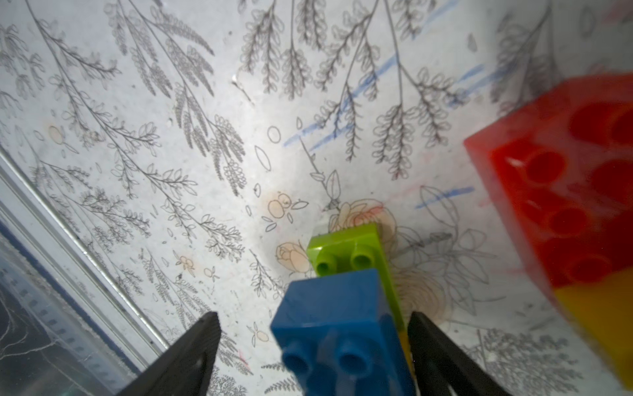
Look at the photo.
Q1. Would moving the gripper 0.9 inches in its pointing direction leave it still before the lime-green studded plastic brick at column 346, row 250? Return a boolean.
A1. False

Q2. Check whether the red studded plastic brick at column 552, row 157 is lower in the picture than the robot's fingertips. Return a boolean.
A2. False

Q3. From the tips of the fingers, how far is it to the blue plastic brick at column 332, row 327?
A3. 1.5 inches

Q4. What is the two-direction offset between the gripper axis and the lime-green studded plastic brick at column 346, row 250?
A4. Right: 0.5 inches, then up: 1.1 inches

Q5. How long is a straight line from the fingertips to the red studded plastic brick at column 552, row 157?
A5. 3.7 inches

